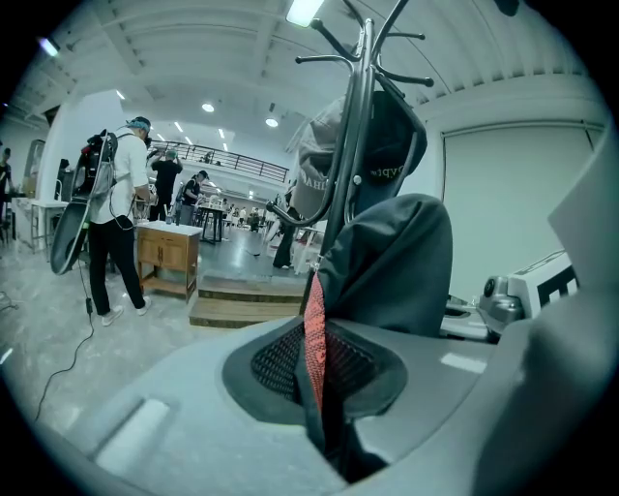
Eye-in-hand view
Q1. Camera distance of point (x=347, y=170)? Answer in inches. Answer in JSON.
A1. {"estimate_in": 7.1}

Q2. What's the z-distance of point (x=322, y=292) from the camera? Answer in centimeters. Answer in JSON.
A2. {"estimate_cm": 9.6}

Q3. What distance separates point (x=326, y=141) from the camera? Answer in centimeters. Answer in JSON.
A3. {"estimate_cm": 22.6}

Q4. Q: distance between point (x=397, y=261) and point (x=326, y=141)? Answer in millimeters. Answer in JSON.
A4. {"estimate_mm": 236}

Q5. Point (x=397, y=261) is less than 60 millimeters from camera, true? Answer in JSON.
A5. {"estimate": false}

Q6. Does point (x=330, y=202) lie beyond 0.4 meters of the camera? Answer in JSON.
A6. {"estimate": false}

